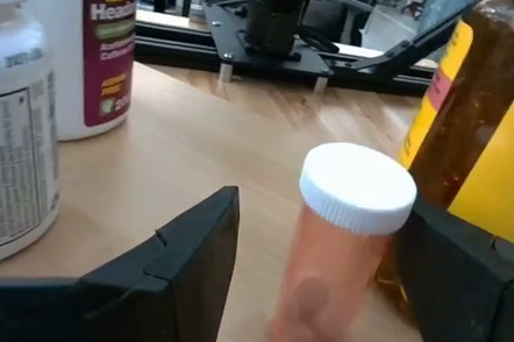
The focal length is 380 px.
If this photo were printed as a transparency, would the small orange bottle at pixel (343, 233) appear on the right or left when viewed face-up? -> right
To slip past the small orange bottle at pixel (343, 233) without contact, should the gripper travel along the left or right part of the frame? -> left
